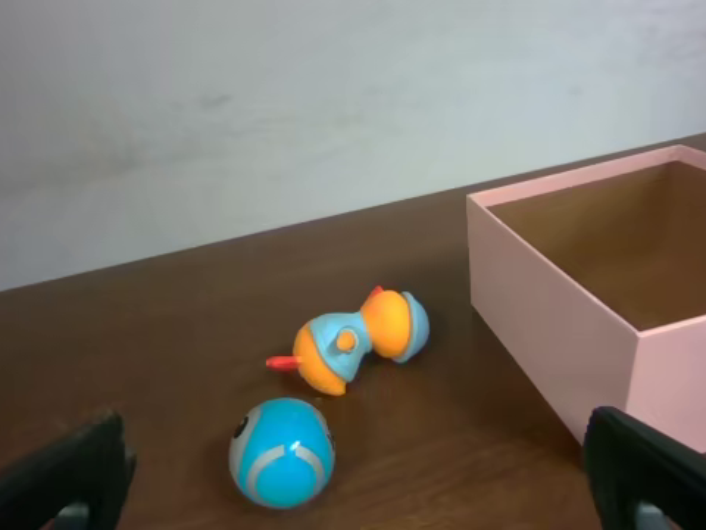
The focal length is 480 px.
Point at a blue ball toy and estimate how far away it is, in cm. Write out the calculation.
Pixel: (281, 451)
Edge pixels: (228, 453), (334, 453)
Size in pixels = 334 − 228 = 106 px
Real size ≈ 5.8 cm
Depth = focal length × real size ÷ size in pixels = 480 × 5.8 ÷ 106 = 26.3 cm
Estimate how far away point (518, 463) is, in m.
0.279
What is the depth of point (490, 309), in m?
0.379
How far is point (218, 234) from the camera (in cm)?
61.7
